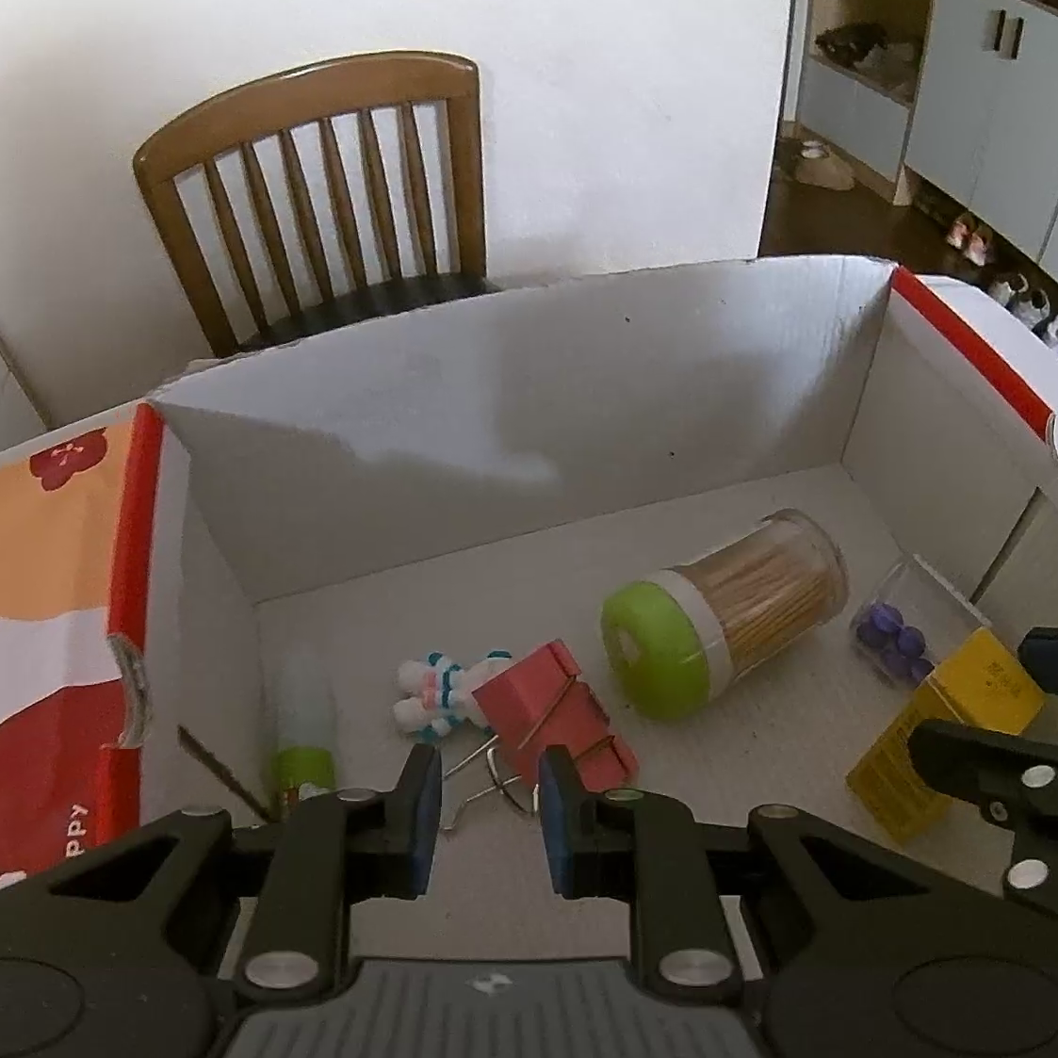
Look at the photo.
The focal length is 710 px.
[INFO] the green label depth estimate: 8.7 inches
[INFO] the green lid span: 1.8 inches
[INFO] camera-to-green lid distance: 8.2 inches
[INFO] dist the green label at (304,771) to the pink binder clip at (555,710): 3.3 inches
